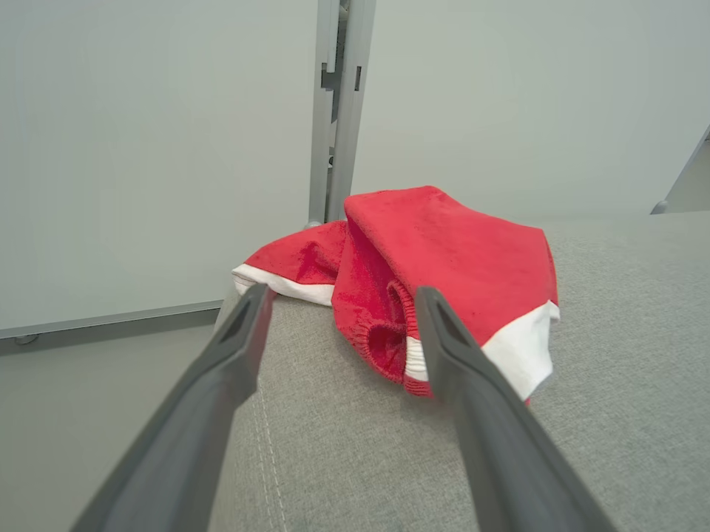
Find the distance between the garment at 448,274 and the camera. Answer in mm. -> It's roughly 229 millimeters from the lens.
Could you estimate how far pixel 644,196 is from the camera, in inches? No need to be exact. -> About 39 inches.
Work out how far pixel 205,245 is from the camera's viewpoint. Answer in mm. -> Its depth is about 620 millimeters.
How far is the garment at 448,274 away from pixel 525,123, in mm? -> It comes to 628 millimeters.
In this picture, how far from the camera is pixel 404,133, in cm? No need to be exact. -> Roughly 64 centimeters.
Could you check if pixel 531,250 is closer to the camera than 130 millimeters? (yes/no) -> No
